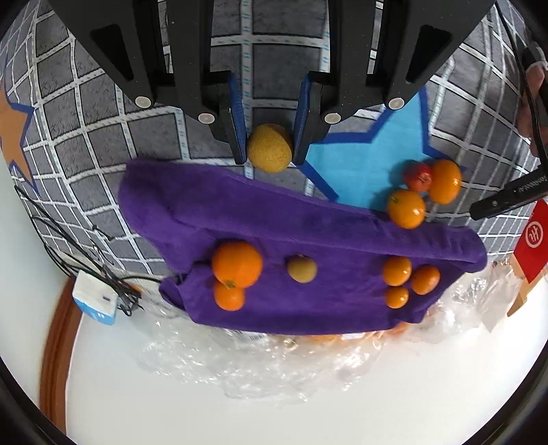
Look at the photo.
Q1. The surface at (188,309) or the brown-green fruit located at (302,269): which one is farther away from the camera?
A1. Between the surface at (188,309) and the brown-green fruit located at (302,269), the object deeper in the scene is the surface at (188,309).

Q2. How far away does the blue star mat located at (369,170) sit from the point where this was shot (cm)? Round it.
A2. The estimated depth of the blue star mat located at (369,170) from the camera is 14 cm.

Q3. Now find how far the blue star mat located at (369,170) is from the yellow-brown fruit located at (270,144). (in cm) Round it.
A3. The 3D distance between the yellow-brown fruit located at (270,144) and the blue star mat located at (369,170) comes to 8 cm.

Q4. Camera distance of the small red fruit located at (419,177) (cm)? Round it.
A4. The small red fruit located at (419,177) lies at roughly 12 cm from the camera.

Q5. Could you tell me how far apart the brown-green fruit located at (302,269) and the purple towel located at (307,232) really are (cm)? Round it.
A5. The vector from the brown-green fruit located at (302,269) to the purple towel located at (307,232) has a length of 6 cm.

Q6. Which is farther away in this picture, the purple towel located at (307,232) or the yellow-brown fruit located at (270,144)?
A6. Of the two, the purple towel located at (307,232) and the yellow-brown fruit located at (270,144), the farther is the purple towel.

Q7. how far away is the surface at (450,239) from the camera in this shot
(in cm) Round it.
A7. Along the camera's viewing axis, the surface at (450,239) is 16 cm out.

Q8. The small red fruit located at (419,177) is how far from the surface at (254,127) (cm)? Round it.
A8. The straight-line distance between the surface at (254,127) and the small red fruit located at (419,177) is 12 cm.

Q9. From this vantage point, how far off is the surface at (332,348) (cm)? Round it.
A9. Along the camera's viewing axis, the surface at (332,348) is 32 cm out.

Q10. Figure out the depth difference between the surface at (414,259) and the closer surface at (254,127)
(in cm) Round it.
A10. The depth offset of the surface at (414,259) relative to the surface at (254,127) is 8 cm.

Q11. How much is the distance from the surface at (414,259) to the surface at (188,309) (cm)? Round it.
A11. The segment joining the surface at (414,259) and the surface at (188,309) has a length of 28 cm.

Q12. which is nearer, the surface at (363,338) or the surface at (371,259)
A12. In this photo, of the surface at (363,338) and the surface at (371,259), the one closer to the camera is the surface at (371,259).

